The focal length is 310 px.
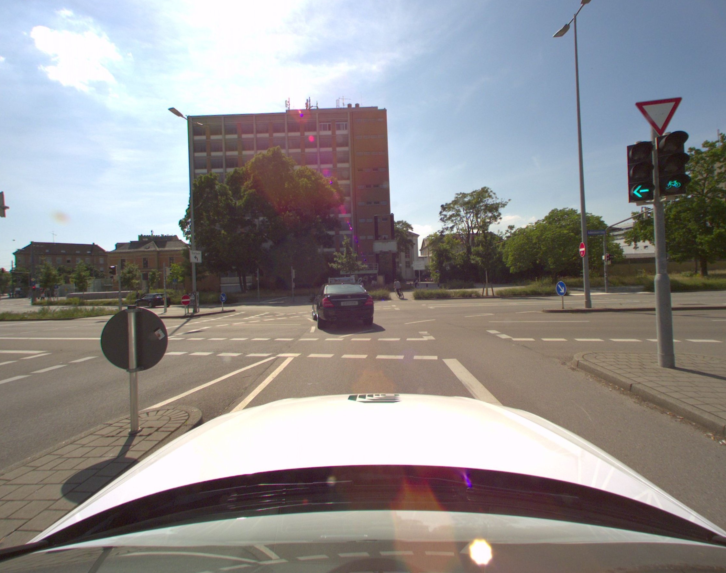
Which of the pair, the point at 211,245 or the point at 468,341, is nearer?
the point at 468,341

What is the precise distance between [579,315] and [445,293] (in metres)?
15.7

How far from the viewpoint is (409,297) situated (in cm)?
2957

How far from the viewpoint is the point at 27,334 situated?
13.1 m

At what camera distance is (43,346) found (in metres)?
9.40

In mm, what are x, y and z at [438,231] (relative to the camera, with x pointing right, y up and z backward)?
(14366, 10397, -58941)

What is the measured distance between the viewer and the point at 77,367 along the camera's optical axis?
6.45m

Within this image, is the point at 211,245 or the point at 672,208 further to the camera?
the point at 211,245

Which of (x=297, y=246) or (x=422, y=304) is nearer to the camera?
(x=422, y=304)

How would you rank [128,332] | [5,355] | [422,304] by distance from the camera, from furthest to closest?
[422,304] > [5,355] > [128,332]

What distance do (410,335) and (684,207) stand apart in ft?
130

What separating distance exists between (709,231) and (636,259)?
39.8ft

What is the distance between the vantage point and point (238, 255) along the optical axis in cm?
3711

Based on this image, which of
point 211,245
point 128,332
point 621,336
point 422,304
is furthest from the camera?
point 211,245

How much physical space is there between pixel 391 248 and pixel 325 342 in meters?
38.4

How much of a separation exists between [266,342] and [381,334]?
311 cm

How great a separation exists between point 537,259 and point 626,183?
34.5 metres

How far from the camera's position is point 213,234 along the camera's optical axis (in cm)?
3832

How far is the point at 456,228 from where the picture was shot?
58.5 m

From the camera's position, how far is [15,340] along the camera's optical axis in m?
11.1

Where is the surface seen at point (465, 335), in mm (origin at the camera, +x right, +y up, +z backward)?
(2574, -1214, -7898)

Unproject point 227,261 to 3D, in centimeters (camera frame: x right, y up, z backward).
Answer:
(-1569, 293, -3677)

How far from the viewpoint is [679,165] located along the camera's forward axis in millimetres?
3933
